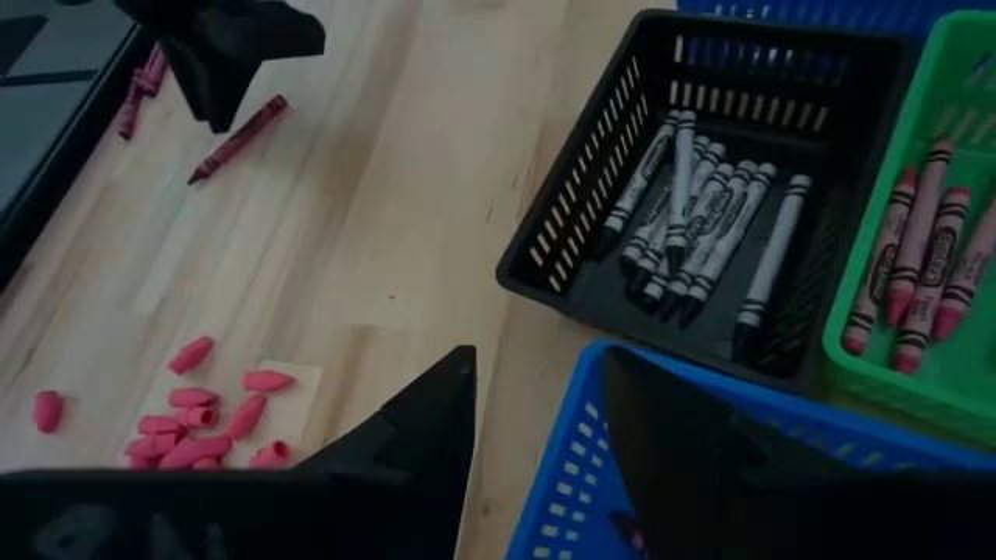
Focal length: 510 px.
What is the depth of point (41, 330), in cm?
33.9
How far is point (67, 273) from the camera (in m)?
0.358
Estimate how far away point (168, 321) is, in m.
0.311
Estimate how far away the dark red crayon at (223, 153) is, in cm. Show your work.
Real size ≈ 9.1 cm
Opposite edges: (191, 184), (283, 98)
Size in the image = √((283 - 191)² + (184 - 98)²) = 126 px
Depth = focal length · real size / size in the image = 510 · 9.1 / 126 = 36.8 cm
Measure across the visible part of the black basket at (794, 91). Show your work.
Real size ≈ 11.1 cm
Opposite edges: (572, 131), (858, 219)
Size in the image = √((858 - 572)² + (219 - 131)²) = 299 px
